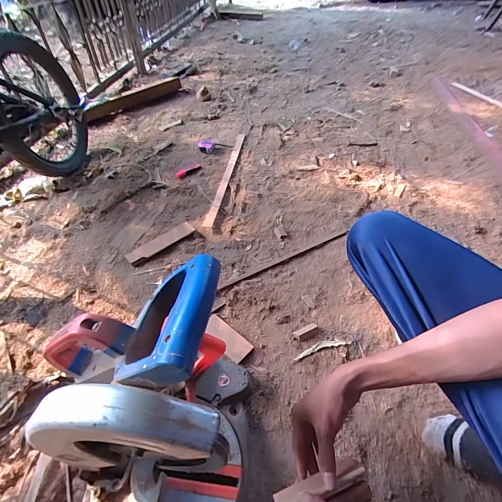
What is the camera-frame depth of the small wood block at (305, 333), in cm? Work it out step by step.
Edge pixels: (294, 338), (318, 326)
True size across the view ≈ 6.1 cm
Size in the image = √((318 - 294)² + (338 - 326)²) = 27 px
Focal length ≈ 290 px
Depth = focal length · true size / size in the image = 290 · 6.1 / 27 = 65.5 cm
